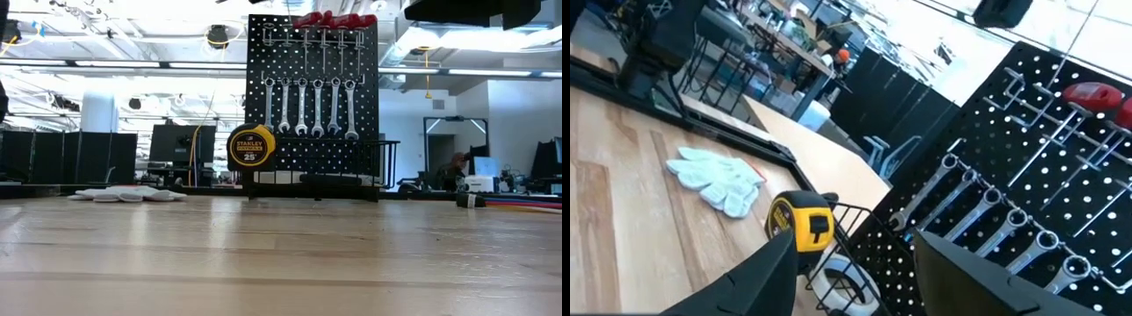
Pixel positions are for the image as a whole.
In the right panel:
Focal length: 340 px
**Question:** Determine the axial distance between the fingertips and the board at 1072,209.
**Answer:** 21.7 centimeters

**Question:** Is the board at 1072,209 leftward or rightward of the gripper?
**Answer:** right

